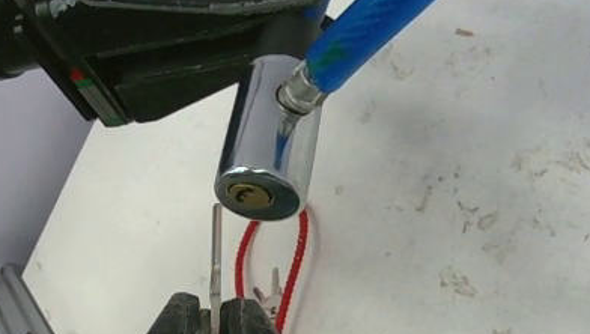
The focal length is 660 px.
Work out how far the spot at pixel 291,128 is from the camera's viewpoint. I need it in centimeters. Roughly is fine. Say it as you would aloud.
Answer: eighteen centimetres
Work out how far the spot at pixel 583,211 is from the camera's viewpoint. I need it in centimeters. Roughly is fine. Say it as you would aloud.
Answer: twenty-nine centimetres
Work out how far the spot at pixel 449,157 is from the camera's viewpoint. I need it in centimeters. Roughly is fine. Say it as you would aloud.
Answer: thirty-five centimetres
